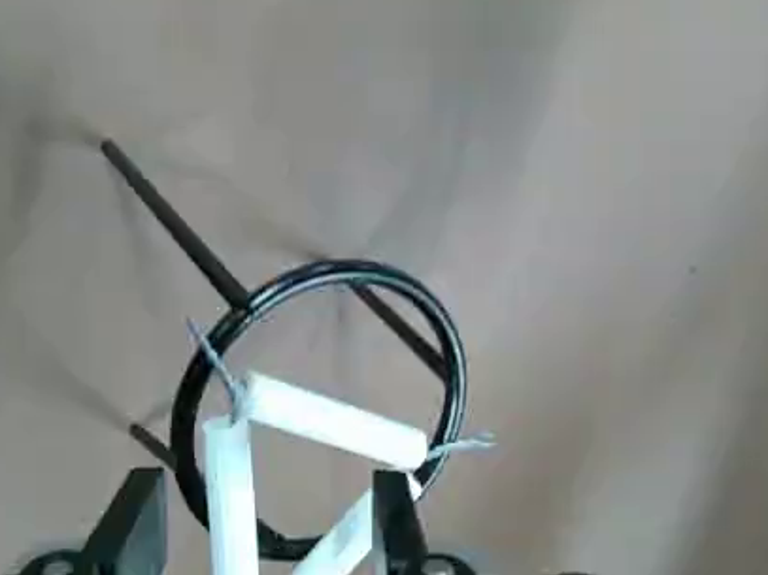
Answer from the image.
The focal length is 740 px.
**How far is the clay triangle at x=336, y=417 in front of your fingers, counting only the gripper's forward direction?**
1.5 cm.

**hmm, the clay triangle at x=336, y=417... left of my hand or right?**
Right.

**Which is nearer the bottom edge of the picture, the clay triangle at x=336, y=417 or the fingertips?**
The fingertips.

